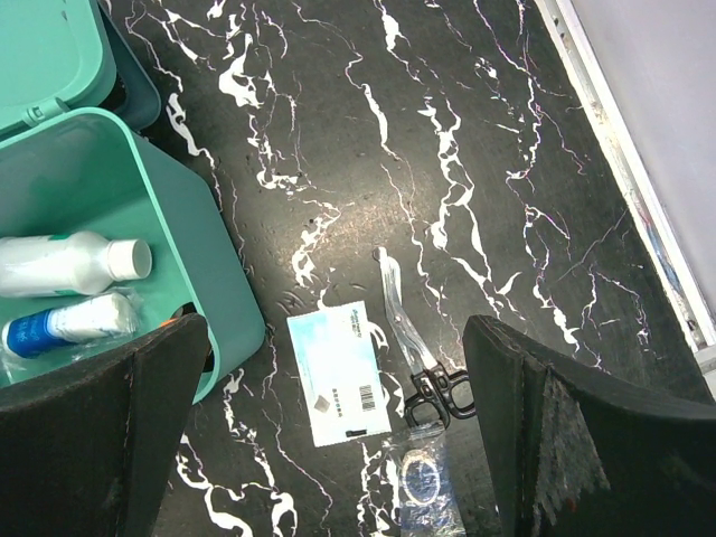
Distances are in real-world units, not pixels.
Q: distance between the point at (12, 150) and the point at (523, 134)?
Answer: 0.324m.
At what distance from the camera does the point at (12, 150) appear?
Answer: 0.218m.
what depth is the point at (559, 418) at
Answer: 0.083m.
